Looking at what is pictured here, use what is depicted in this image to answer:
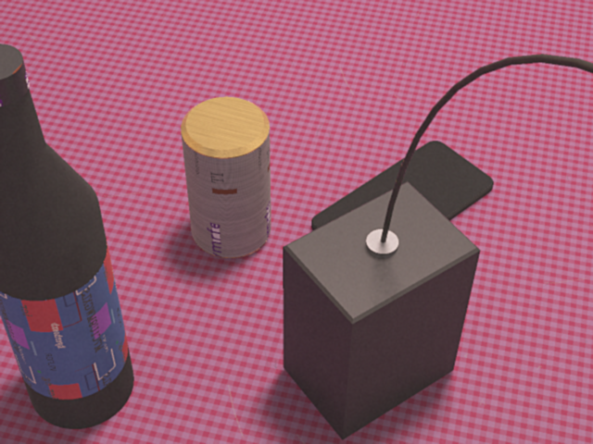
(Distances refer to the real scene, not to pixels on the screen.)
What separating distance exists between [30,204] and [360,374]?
23.9 centimetres

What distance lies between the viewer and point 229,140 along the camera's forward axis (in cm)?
73.3

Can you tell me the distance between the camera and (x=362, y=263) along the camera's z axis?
0.630m

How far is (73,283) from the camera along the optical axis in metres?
0.599

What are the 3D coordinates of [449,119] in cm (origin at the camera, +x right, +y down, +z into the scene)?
(14.2, -9.5, 93.0)

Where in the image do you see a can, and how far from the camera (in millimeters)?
(228, 176), 741 millimeters

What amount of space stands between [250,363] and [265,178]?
14.1 cm

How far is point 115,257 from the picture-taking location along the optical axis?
81.6 cm

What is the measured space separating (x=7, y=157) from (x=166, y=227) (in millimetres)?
304

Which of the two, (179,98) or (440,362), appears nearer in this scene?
(440,362)

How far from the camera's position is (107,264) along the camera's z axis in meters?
0.629

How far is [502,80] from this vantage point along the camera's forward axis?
0.968m

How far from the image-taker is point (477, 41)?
3.307 feet

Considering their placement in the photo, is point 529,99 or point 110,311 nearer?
point 110,311

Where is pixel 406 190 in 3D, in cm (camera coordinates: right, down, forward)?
(7.4, -2.1, 67.3)

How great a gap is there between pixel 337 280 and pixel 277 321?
0.165 meters

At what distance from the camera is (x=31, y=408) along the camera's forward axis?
722 mm
